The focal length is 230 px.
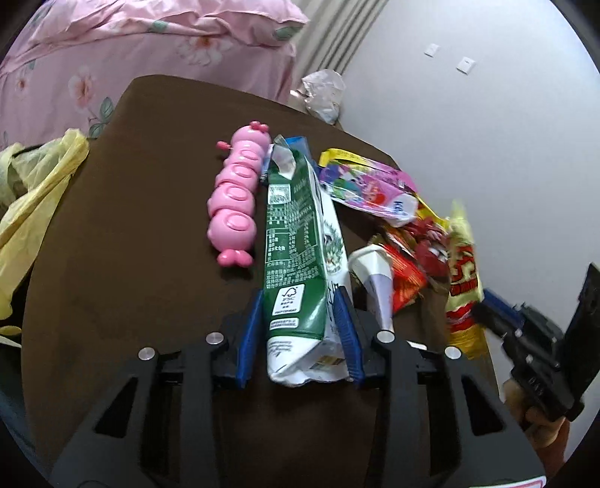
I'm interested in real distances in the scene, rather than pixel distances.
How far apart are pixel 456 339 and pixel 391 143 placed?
1213 millimetres

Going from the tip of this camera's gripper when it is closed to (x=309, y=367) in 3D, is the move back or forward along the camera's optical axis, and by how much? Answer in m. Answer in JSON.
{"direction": "back", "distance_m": 0.037}

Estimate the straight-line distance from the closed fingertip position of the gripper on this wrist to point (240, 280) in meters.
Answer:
0.039

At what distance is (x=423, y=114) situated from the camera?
89.1 cm

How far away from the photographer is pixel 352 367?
0.232 feet

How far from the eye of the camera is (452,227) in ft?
0.536

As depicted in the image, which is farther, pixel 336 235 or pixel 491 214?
pixel 491 214

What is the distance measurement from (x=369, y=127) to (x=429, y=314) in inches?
55.31

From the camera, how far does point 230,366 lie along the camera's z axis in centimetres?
6.7

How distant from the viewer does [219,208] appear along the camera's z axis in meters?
0.146

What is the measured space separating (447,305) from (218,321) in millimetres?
183

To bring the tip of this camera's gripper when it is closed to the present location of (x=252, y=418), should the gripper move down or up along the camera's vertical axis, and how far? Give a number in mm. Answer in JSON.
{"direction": "down", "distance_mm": 63}

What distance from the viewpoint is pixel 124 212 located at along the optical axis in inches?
4.85

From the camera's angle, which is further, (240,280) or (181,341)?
(240,280)

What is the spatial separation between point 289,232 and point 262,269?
39 mm

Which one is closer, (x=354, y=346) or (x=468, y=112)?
(x=354, y=346)

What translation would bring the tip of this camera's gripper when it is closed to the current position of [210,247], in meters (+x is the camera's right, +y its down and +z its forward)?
(-0.057, -0.030, 0.015)

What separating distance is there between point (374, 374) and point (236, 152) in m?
0.183

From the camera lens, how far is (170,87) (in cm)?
23.7

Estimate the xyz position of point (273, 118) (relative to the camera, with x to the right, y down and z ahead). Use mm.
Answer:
(-35, -180, 309)

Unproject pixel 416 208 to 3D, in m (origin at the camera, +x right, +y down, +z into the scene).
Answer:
(0.139, -0.036, 0.242)

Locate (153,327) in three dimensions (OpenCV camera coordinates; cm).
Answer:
(-7.7, 4.7, 9.9)

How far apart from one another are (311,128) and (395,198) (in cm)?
19.2

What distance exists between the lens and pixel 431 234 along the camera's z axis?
21.4cm

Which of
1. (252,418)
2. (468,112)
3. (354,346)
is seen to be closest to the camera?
(354,346)

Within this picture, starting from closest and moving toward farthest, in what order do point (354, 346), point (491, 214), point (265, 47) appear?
point (354, 346) → point (265, 47) → point (491, 214)

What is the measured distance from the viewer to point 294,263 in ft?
0.388
